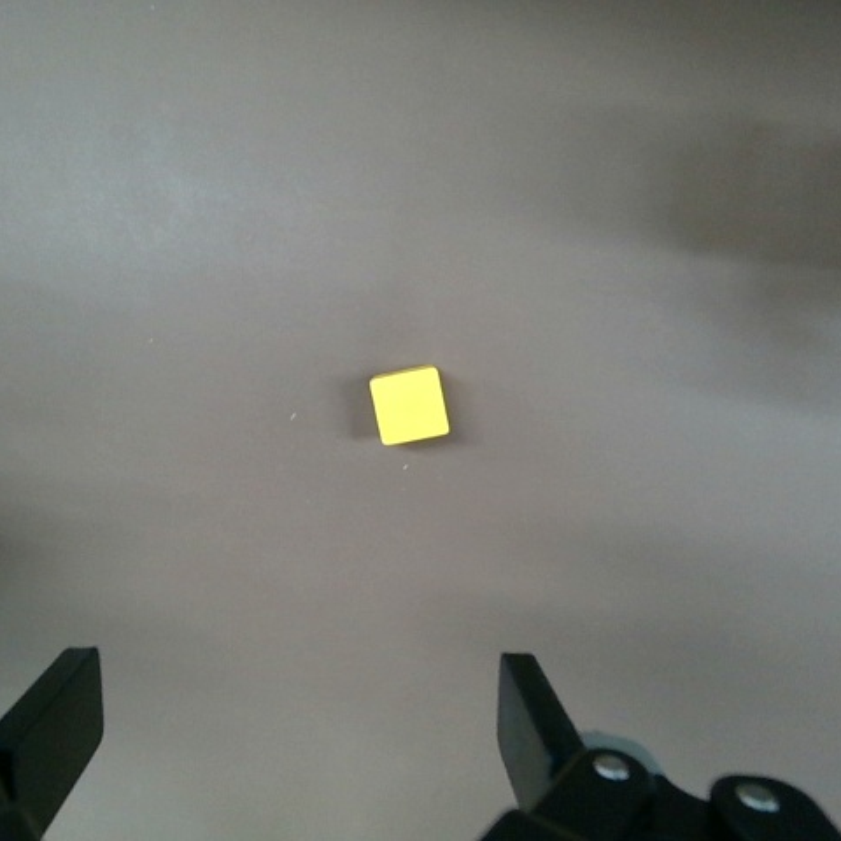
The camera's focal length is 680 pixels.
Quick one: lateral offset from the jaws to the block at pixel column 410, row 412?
right 6cm
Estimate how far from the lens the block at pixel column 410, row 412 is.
49cm
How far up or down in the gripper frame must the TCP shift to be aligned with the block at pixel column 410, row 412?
up 3cm
